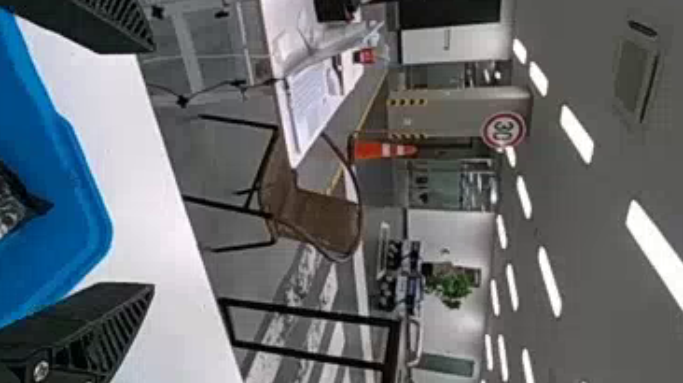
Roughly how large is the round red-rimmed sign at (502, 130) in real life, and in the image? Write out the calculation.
True size ≈ 47.3 cm
Edges: (482, 130), (525, 130)
Size in the image = 525 - 482 = 43 px
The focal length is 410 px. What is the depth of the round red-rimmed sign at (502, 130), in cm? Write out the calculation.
Depth = focal length × true size / size in the image = 410 × 47.3 / 43 = 451.0 cm
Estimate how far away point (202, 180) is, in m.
1.995
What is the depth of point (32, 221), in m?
0.346
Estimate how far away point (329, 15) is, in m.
1.382
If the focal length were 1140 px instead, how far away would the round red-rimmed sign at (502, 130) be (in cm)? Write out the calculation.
Depth = focal length × true size / size in the image = 1140 × 47.3 / 43 = 1254.0 cm
